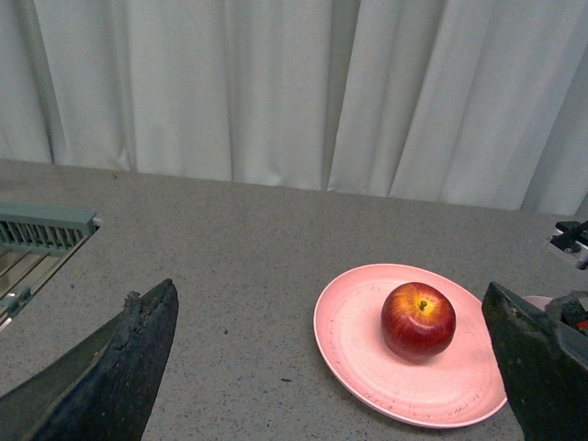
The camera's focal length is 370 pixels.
> For the plate seen at <450, 390> to come late in a sideways sweep across the picture, which side should the sweep start on, right or left?
A: right
B: left
B
> If someone blew on the apple seen at <417, 319> from the side facing away from the middle of the photo, which way would it drift in the image, right or left?
A: right
B: left
B
> If you stood in front of the camera, facing it, which way, right or left, would you turn your head to look straight at the plate seen at <450, 390>?
A: right
B: left
B
